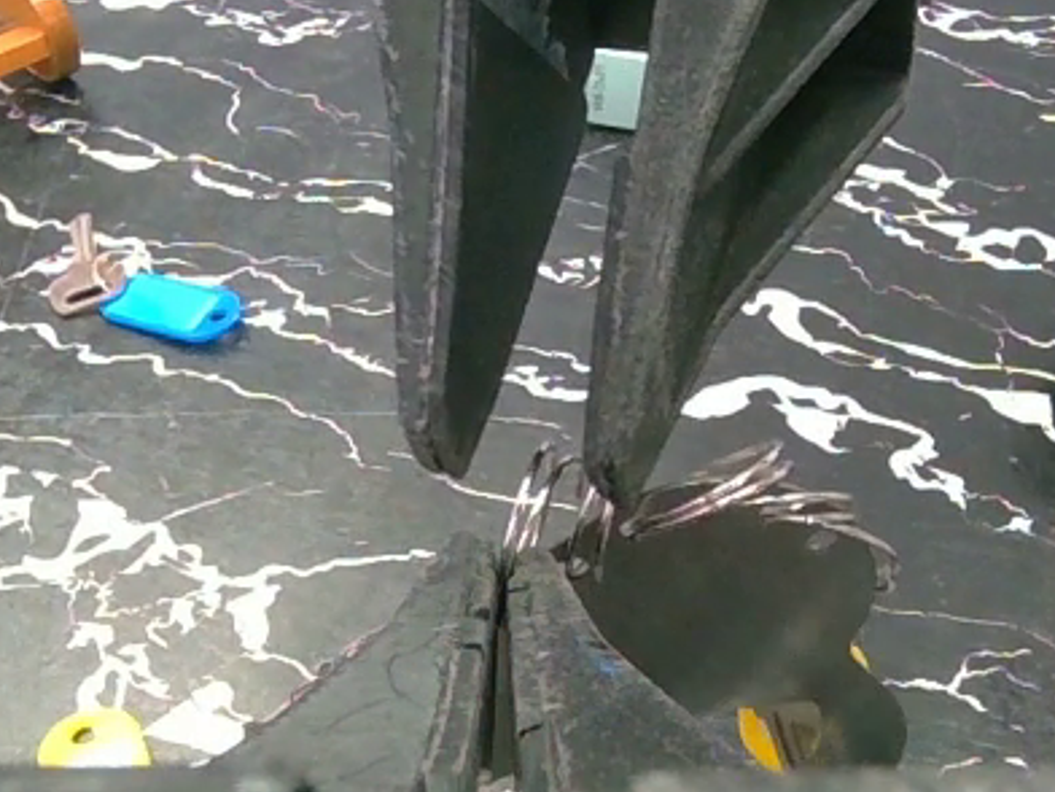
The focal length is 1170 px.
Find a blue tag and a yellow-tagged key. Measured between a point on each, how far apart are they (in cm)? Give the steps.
Blue tag: at (173, 308), depth ≈ 35.5 cm
Yellow-tagged key: at (92, 739), depth ≈ 25.9 cm
Difference in the image plane ≈ 10.6 cm
Depth difference = 35.5 − 25.9 = 9.6 cm
Distance = √(difference in the image plane² + depth difference²) = √(10.6² + 9.6²) = 14.3 cm
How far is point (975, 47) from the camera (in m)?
0.480
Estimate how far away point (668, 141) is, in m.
0.124
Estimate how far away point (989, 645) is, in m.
0.278
